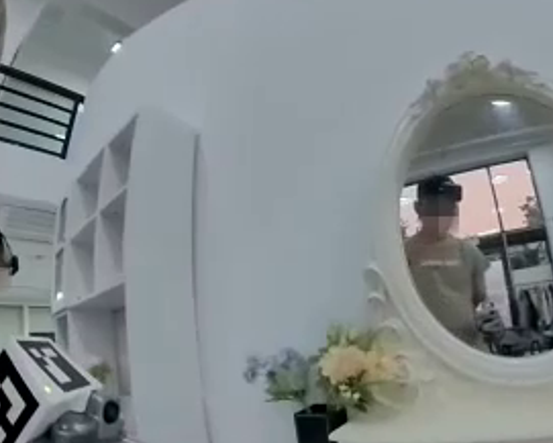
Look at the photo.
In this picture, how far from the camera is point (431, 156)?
0.657 m

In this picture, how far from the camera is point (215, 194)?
1.162 m

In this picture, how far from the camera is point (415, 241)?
0.627 m

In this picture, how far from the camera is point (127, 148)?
1.273 m

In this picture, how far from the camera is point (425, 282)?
0.585 m

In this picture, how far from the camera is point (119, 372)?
1.321 m

